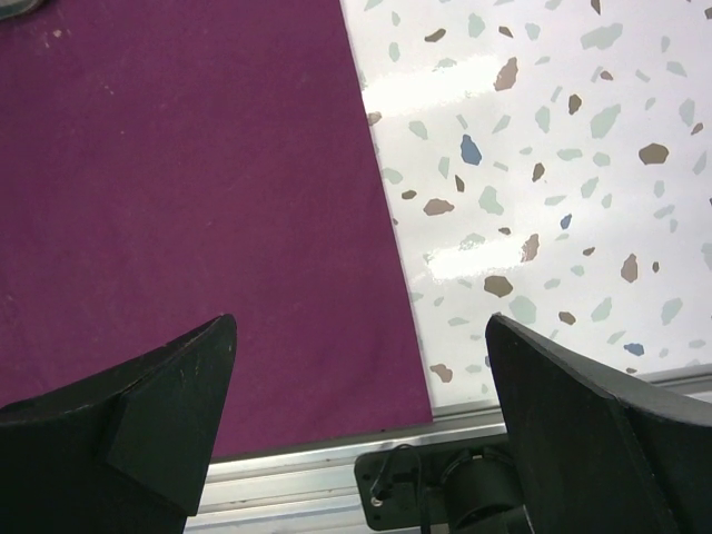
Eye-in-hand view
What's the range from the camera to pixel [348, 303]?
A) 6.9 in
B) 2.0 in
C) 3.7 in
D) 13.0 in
D) 13.0 in
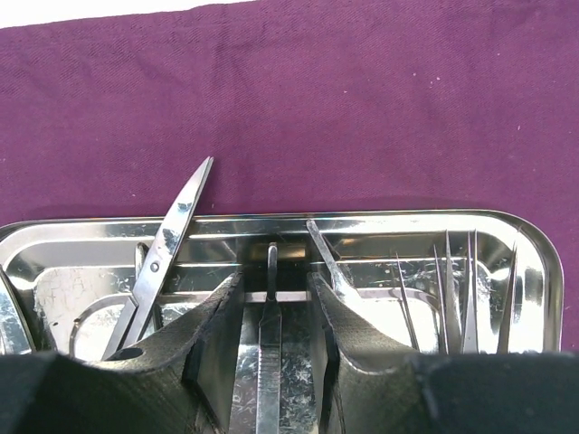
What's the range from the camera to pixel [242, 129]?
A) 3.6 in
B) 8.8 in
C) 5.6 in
C) 5.6 in
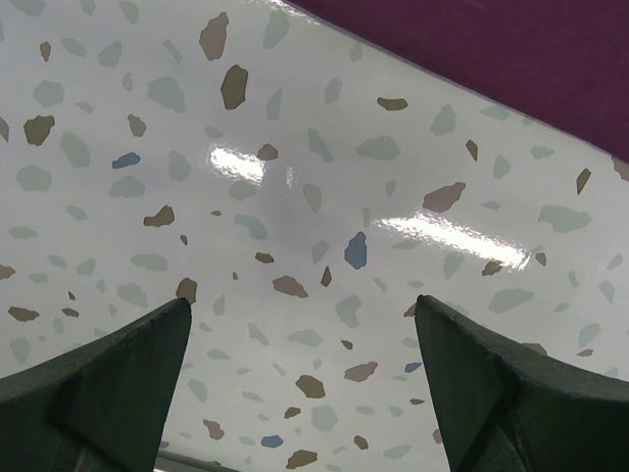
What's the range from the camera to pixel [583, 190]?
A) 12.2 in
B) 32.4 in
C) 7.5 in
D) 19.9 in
C) 7.5 in
